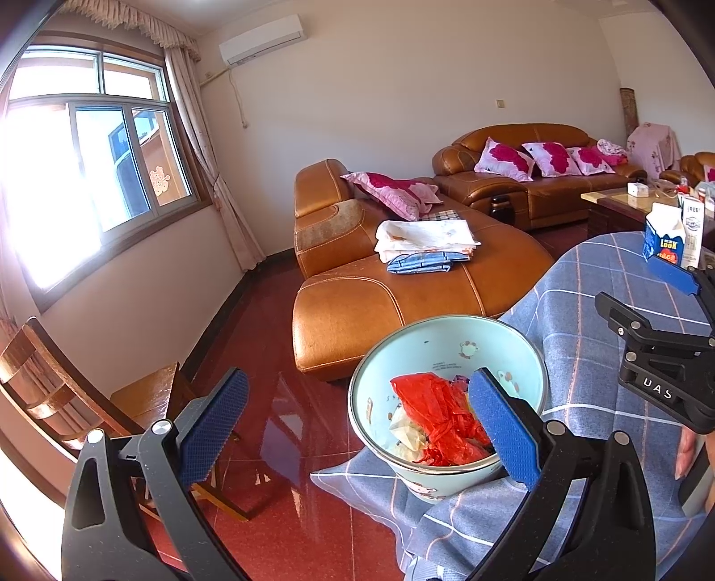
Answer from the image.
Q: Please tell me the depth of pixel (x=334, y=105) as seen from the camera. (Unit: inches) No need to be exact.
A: About 83 inches from the camera.
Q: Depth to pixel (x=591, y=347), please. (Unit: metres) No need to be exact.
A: I'd estimate 0.21 metres.
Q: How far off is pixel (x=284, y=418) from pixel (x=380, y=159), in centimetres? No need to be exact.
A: roughly 228 centimetres
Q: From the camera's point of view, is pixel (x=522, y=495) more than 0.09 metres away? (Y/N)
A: Y
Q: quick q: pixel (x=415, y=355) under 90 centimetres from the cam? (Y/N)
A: Y
